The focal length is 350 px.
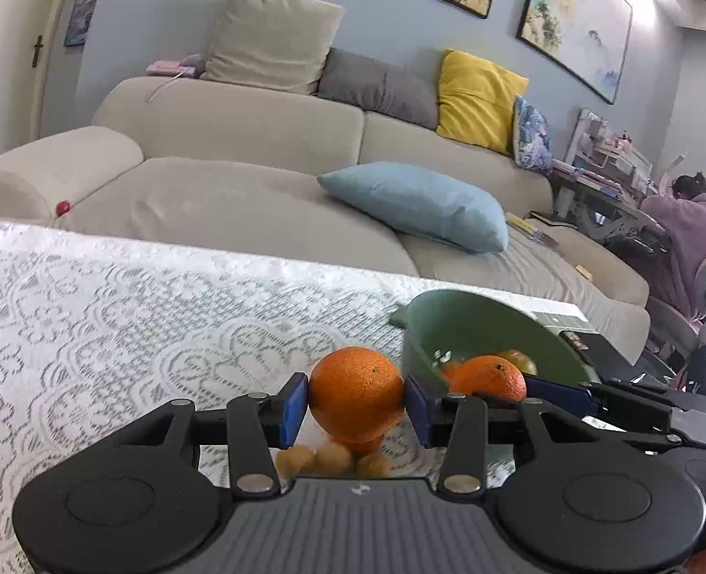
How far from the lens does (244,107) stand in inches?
41.58

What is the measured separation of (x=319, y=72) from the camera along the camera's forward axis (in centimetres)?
115.1

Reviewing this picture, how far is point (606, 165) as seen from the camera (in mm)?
1462

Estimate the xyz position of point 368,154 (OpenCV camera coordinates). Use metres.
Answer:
(0.055, -0.480, 1.216)

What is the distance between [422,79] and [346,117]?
0.40 metres

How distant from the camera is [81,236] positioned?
0.42 metres

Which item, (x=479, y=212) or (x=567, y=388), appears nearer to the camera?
(x=567, y=388)

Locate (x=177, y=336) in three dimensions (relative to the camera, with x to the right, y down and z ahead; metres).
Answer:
(-0.174, 0.048, 0.316)

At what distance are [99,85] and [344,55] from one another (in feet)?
3.35

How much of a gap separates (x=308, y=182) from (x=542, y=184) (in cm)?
117.0

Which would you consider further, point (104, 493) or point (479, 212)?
point (479, 212)

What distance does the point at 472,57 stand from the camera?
1201 millimetres

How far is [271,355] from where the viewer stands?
1.089 ft

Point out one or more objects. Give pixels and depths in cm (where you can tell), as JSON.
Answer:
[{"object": "person", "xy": [689, 222]}, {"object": "blue cushion", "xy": [420, 204], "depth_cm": 75.5}, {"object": "lace-covered table", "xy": [122, 322]}, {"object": "beige sofa", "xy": [245, 123], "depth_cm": 106.5}]

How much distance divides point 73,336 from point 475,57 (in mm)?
1602

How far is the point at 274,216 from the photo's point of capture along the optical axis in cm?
65.5

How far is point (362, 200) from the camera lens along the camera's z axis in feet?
2.56

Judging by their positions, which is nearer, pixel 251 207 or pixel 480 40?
pixel 251 207
